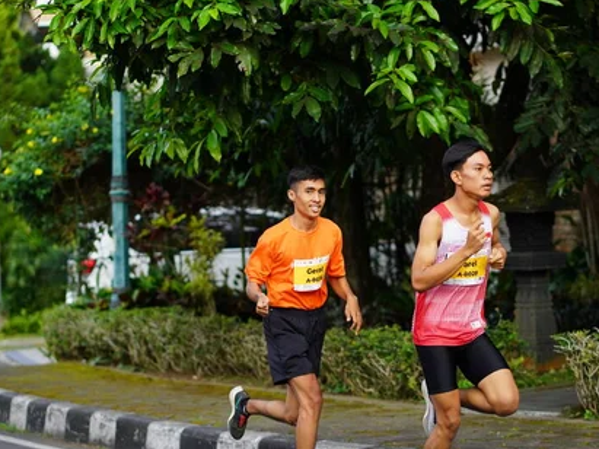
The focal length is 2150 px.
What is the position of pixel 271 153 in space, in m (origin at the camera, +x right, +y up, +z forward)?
(-0.25, 0.65, 19.64)

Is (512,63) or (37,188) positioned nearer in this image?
(512,63)

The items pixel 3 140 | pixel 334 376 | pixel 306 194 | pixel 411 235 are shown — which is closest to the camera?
pixel 306 194

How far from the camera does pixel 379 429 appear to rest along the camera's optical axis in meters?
13.7

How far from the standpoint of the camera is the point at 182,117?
50.8 ft

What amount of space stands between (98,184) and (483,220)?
16668mm

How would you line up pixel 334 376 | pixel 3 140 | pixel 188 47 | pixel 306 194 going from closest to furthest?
pixel 306 194 → pixel 188 47 → pixel 334 376 → pixel 3 140

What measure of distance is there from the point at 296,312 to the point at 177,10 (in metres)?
2.77

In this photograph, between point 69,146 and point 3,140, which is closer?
point 69,146

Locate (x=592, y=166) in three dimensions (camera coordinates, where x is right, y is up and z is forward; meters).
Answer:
(2.19, 0.43, 16.13)

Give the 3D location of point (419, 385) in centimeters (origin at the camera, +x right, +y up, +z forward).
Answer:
(88, -118, 1577)

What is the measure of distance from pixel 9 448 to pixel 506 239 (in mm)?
15549

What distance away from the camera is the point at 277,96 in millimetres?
15427

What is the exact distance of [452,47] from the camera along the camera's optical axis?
13601mm

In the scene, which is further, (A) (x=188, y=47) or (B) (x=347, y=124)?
(B) (x=347, y=124)

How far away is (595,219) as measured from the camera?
24245mm

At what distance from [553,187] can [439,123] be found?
2776 mm

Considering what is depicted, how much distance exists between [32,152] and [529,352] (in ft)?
30.1

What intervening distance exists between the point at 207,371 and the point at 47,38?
661cm

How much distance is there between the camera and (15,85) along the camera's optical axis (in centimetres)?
4552

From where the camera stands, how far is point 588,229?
2368 cm

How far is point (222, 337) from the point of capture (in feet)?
61.6

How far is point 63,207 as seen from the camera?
26267 mm
